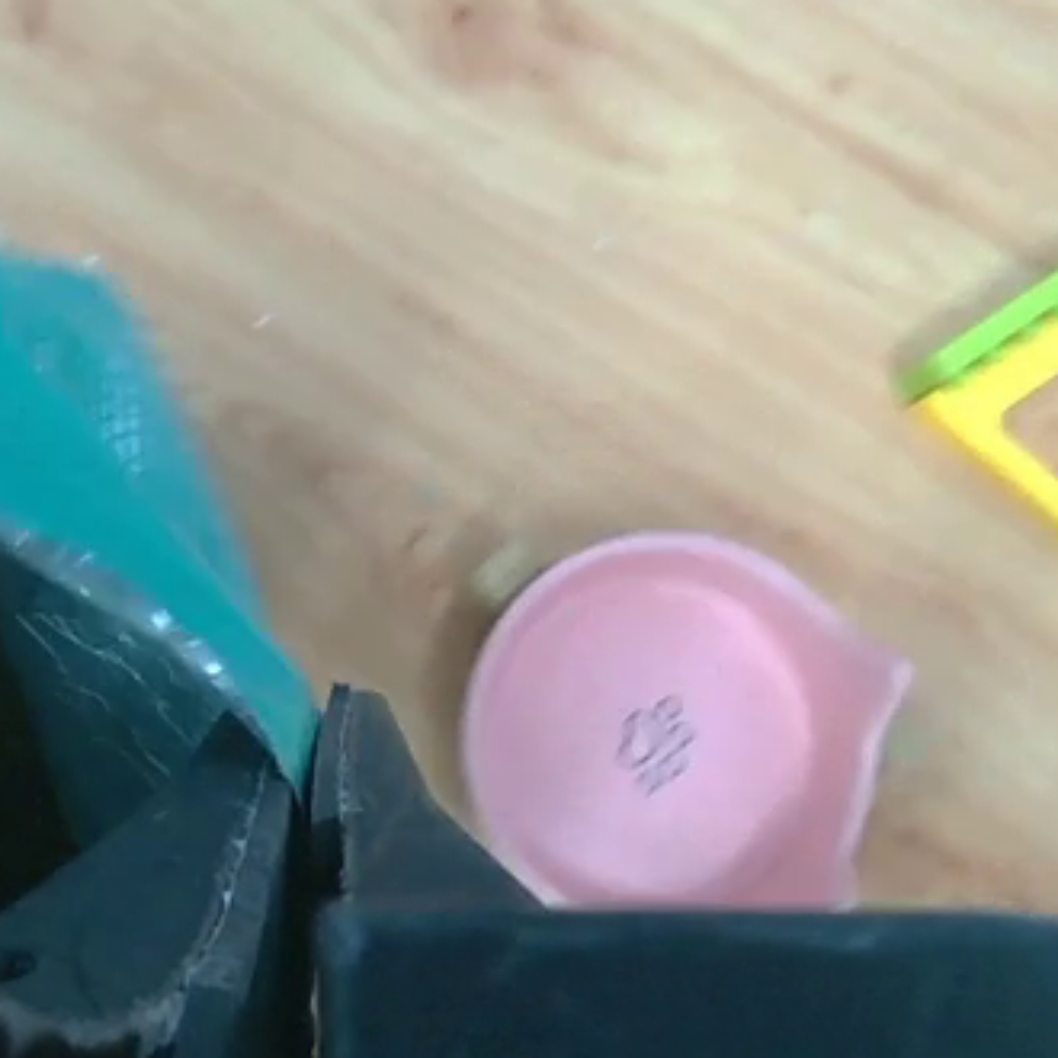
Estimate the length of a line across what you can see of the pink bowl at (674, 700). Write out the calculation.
True span ≈ 13.0 cm
Edge pixels: (463, 719), (889, 719)
Span in the image = 889 - 463 = 426 px
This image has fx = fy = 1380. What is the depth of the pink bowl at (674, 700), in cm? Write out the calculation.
Distance = focal length * true span / span in the image = 1380 * 13.0 / 426 = 42.1 cm
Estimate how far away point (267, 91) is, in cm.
50.1
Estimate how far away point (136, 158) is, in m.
0.494
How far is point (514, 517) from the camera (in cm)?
48.2
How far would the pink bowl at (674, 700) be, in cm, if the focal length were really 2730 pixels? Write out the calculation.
Distance = focal length * true span / span in the image = 2730 * 13.0 / 426 = 83.3 cm
